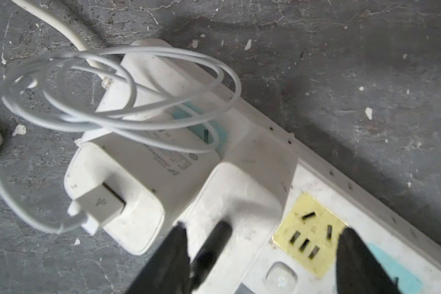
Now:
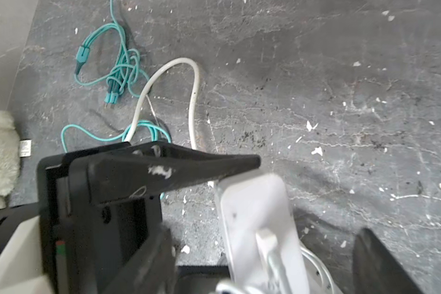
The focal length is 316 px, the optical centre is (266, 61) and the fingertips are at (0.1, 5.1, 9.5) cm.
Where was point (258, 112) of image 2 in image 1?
out of view
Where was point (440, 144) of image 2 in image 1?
out of view
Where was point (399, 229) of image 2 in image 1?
[319, 0]
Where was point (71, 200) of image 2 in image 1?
out of view
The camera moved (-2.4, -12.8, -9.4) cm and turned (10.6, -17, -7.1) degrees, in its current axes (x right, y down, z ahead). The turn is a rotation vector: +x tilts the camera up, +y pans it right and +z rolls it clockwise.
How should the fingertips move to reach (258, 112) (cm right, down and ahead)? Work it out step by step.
Same point in image 1: out of view, so can't triangulate
Depth ≈ 35.1 cm
Right of the camera ≈ -0.9 cm
Down from the camera ≈ 5.3 cm
Offset = (right, down, depth) - fingertips = (-0.9, 5.3, 35.1) - (0.1, 5.1, 9.5) = (-1.0, 0.2, 25.6) cm
Between the fingers? no
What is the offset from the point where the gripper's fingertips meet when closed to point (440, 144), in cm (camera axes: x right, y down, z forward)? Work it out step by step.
Same point in image 1: out of view, so can't triangulate
Depth ≈ 26.7 cm
Right of the camera ≈ 14.8 cm
Down from the camera ≈ 6.5 cm
Offset = (right, down, depth) - fingertips = (14.8, 6.5, 26.7) - (0.1, 5.1, 9.5) = (14.7, 1.4, 17.2) cm
Between the fingers? no
